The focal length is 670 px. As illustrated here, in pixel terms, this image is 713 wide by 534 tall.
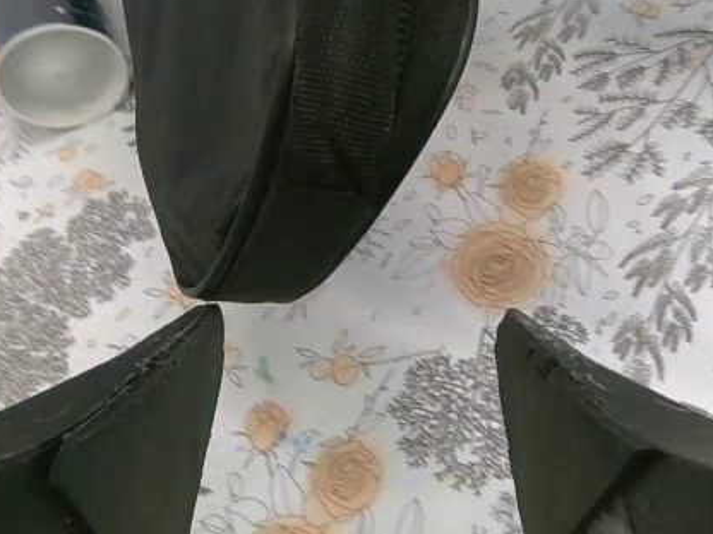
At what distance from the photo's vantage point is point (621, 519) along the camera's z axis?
0.078 metres

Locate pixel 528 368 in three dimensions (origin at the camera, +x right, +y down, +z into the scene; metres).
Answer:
(0.031, 0.018, 0.121)

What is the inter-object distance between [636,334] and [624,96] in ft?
0.388

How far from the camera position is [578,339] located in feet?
0.859

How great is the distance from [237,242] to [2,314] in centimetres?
26.1

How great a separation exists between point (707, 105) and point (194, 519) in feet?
0.923

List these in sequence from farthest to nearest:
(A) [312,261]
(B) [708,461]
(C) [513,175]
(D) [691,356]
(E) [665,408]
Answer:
(C) [513,175] → (D) [691,356] → (A) [312,261] → (E) [665,408] → (B) [708,461]

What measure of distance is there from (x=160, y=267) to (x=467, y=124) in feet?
0.532

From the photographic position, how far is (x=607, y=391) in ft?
0.320

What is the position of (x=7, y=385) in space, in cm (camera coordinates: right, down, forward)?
(-16.0, 5.4, 30.9)

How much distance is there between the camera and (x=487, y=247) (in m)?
0.288

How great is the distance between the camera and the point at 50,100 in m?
0.355

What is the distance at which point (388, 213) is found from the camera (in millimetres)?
306

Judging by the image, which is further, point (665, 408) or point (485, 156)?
point (485, 156)

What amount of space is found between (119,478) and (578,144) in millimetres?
263

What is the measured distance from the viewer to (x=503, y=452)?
0.249 metres

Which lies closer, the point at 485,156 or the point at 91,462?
the point at 91,462

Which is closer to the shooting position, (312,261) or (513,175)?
(312,261)

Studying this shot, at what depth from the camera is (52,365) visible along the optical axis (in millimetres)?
308

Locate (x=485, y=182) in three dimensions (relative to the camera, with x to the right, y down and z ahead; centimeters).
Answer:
(5.9, -3.9, 30.2)

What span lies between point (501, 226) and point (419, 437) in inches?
3.83

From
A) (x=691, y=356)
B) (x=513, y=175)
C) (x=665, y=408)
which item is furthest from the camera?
(x=513, y=175)

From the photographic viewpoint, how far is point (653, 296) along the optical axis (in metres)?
0.262
